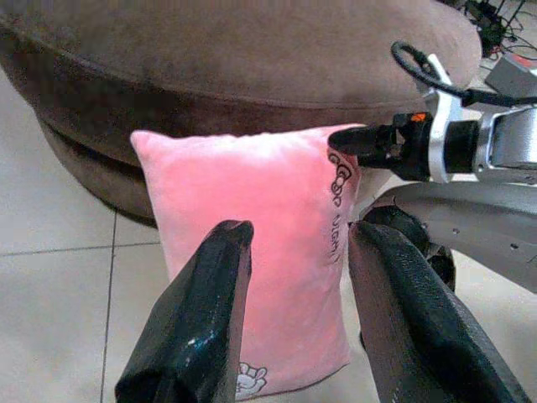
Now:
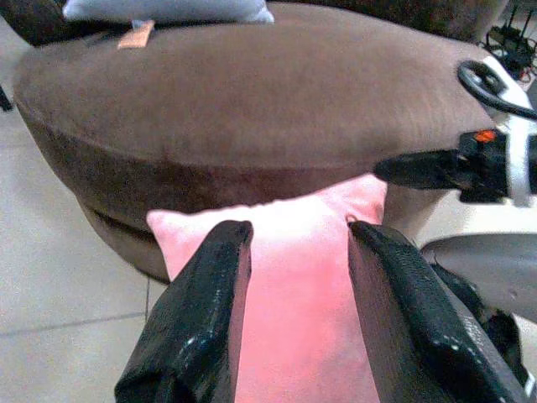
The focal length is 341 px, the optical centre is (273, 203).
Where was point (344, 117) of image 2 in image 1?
[329, 59]
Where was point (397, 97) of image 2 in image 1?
[381, 47]
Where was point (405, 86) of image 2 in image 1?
[389, 37]
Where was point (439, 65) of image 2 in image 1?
[422, 22]
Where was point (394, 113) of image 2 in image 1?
[377, 62]
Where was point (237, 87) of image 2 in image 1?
[225, 14]
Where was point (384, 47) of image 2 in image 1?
out of view
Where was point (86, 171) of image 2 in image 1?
[56, 88]
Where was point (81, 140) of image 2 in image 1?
[54, 50]
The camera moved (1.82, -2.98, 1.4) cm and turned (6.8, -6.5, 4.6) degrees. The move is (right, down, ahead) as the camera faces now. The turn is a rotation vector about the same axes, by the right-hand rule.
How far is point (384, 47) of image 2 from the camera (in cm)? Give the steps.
In image 1: out of view, so can't triangulate
Estimated depth: about 49.5 cm
